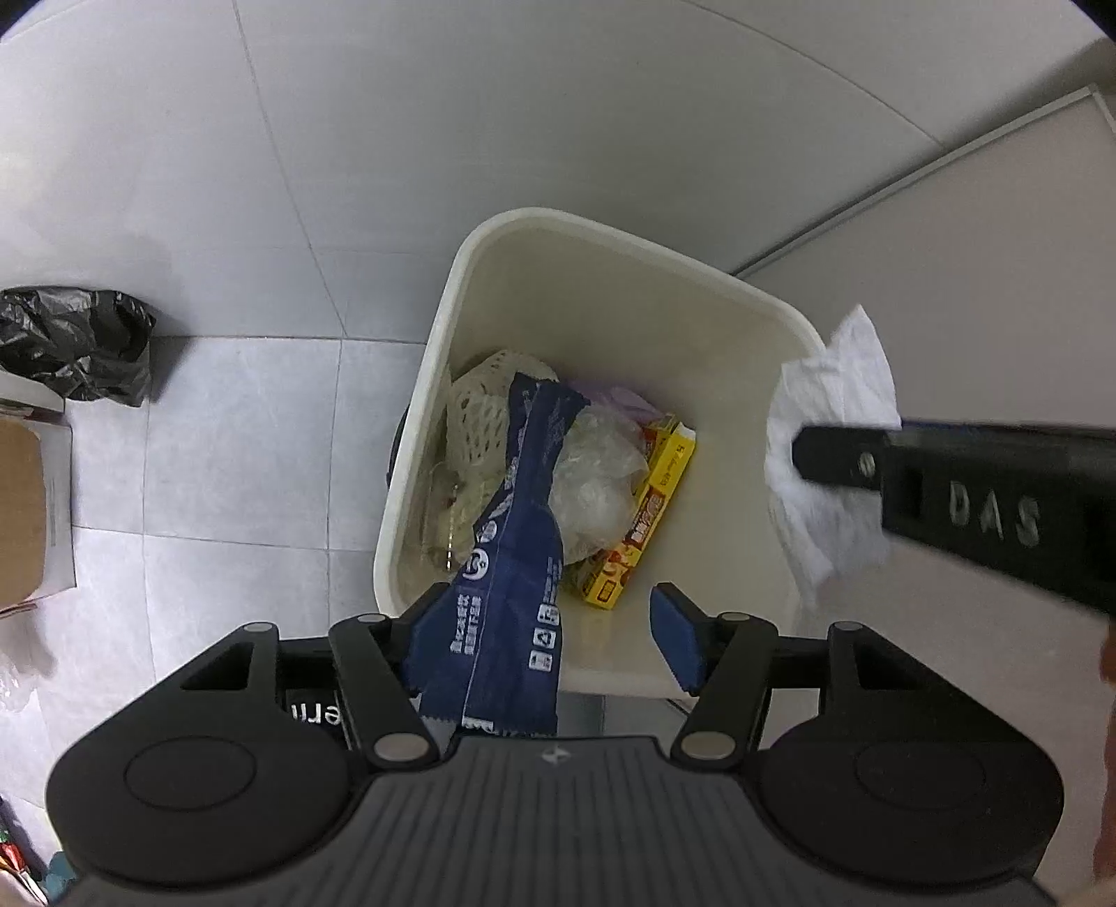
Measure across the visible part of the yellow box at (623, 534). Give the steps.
Real span ≈ 14.2 cm
Edge pixels: (589, 603), (680, 422)
Span in pixels = sqrt((680 - 589)^2 + (603 - 422)^2) = 203 px
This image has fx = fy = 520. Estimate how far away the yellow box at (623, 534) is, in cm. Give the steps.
Distance from the camera = focal length * real span / span in pixels = 520 * 14.2 / 203 = 36.4 cm
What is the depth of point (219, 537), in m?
0.55
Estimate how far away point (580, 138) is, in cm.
22.0
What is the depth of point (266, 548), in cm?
56.3
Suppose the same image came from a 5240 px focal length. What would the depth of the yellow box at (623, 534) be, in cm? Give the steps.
Distance from the camera = focal length * real span / span in pixels = 5240 * 14.2 / 203 = 366.5 cm
